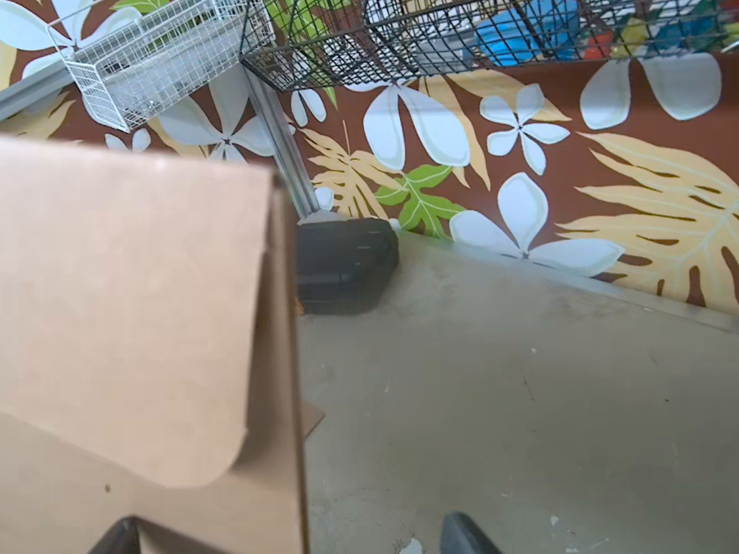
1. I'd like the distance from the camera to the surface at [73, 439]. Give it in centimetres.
7.4 centimetres
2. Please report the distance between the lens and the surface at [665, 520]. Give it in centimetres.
35.8 centimetres
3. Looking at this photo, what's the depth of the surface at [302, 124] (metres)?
0.818 metres
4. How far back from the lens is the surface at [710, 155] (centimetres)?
42.6 centimetres
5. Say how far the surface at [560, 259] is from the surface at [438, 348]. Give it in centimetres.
19.0 centimetres
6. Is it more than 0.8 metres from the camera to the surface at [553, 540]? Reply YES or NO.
NO
